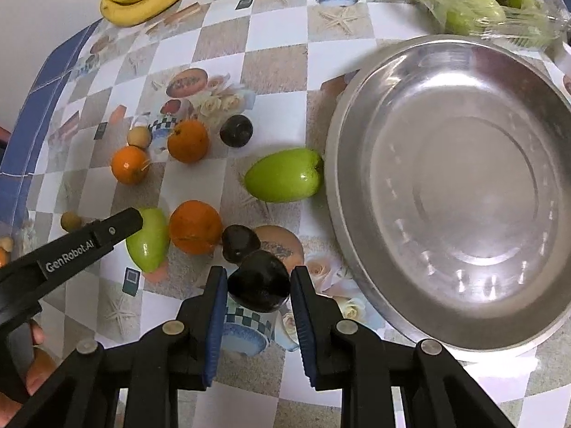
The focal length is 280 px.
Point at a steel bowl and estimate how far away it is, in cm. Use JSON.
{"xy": [463, 179], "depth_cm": 16.6}
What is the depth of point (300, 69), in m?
0.239
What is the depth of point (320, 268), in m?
0.190
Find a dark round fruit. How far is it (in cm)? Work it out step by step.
Position in the image: (237, 129)
Edge pixels: (227, 145), (246, 117)
Size in the image = √((246 − 227)² + (145 − 117)²) = 34 px
Physical size ≈ 2.8 cm
Distance from the camera = focal length × physical size / size in the image = 280 × 2.8 / 34 = 23.1 cm
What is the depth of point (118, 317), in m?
0.238
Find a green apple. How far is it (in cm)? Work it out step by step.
Position in the image: (288, 175)
Edge pixels: (243, 182), (322, 170)
Size in the image = √((322 − 243)² + (182 − 170)²) = 80 px
Physical size ≈ 5.6 cm
Distance from the camera = focal length × physical size / size in the image = 280 × 5.6 / 80 = 19.6 cm
